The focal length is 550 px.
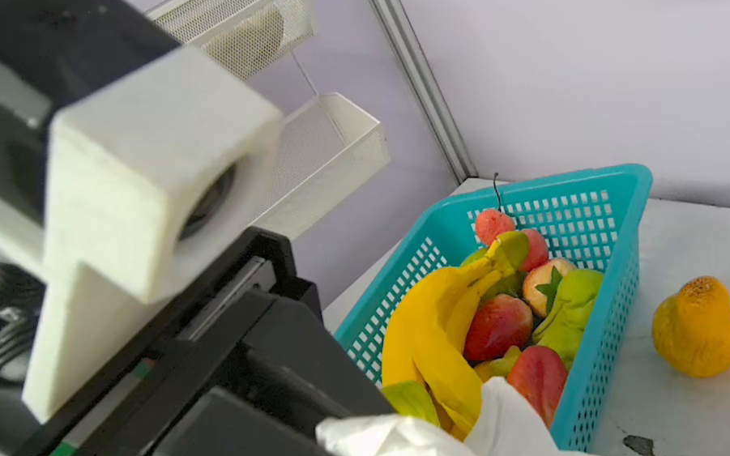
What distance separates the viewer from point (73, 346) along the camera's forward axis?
0.125 meters

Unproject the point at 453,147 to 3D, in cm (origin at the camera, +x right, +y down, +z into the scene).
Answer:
(15.3, -12.5, 91.0)

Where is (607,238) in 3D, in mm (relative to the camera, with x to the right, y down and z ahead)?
(238, 9, 501)

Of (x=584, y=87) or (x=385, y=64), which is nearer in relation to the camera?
(x=584, y=87)

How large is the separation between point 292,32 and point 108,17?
1.957 ft

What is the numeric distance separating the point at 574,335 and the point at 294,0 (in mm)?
454

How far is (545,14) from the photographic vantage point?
1.985 feet

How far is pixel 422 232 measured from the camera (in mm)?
603

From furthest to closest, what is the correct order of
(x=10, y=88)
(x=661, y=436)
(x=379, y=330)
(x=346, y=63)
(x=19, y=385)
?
(x=346, y=63) → (x=379, y=330) → (x=661, y=436) → (x=19, y=385) → (x=10, y=88)

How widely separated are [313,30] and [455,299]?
0.355 metres

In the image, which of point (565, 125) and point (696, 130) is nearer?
point (696, 130)

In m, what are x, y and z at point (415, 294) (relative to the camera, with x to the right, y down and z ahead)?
(0.049, 0.058, 0.494)

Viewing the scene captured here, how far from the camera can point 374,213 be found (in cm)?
87.8

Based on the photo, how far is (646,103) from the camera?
1.810 ft

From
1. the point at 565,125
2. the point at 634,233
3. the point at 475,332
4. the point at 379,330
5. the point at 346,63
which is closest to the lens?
the point at 634,233

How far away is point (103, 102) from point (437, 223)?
53.9 cm

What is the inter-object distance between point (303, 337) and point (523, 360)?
267mm

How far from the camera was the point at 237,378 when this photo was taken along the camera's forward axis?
0.151 m

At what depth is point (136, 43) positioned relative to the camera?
0.315 ft

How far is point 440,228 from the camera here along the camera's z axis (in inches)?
24.12

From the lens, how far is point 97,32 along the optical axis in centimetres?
9.4

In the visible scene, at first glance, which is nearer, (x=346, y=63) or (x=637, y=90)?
(x=637, y=90)
